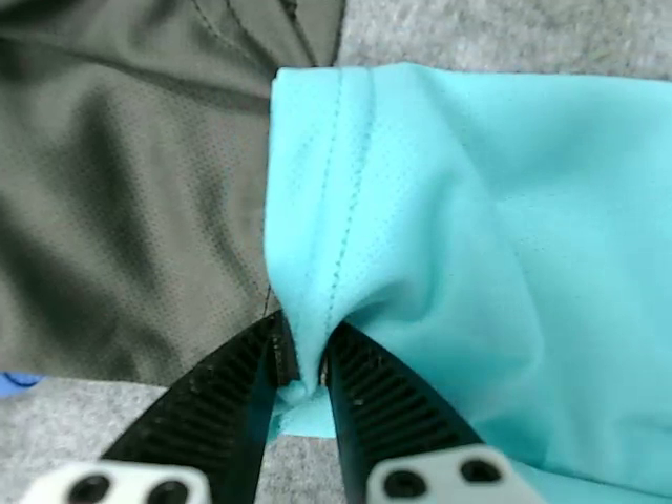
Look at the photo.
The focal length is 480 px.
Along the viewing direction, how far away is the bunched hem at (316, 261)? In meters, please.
Roughly 0.110 m from the viewpoint.
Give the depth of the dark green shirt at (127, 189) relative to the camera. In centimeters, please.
I'd say 11.3 cm.
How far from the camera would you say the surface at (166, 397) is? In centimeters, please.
Roughly 9.3 cm from the viewpoint.
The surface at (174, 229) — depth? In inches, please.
4.6 in from the camera.
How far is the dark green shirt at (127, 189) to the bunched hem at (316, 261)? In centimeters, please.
Close to 4.8 cm.
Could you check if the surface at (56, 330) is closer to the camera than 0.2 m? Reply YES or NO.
YES
